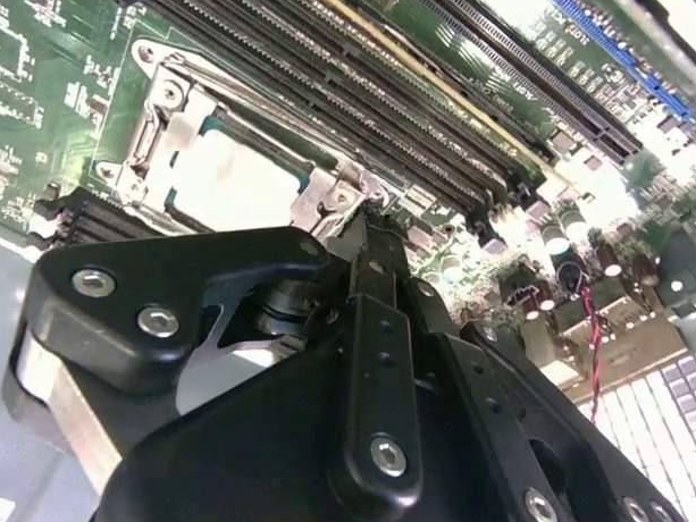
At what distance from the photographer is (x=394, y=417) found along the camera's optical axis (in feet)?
0.228

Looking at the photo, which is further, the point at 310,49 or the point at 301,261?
the point at 310,49

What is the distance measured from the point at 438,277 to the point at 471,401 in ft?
0.392

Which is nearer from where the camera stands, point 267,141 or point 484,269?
point 267,141

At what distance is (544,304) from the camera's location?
0.189 metres

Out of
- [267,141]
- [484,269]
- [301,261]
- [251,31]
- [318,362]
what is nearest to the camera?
[318,362]

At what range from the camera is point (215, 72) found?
14.7cm

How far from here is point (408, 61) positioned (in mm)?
139

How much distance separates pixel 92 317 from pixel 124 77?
12.1 centimetres

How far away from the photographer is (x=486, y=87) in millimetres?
143

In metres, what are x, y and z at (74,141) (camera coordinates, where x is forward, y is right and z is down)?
(0.172, -0.107, -0.047)

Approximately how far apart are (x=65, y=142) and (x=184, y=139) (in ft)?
0.177

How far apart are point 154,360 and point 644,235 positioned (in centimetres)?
18.2

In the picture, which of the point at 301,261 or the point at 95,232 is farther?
the point at 95,232

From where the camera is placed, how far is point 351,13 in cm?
13.2

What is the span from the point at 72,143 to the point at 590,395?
0.763 feet

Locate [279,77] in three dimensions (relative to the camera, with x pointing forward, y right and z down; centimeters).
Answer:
(14.6, -2.2, -6.0)

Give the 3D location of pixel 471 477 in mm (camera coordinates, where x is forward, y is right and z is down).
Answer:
(71, 20, 34)

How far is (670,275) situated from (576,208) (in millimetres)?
47

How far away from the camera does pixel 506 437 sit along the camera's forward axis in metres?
0.075

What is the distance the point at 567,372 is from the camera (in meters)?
0.190

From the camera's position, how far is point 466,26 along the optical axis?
5.03 inches

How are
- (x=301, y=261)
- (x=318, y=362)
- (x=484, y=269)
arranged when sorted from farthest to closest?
(x=484, y=269)
(x=301, y=261)
(x=318, y=362)
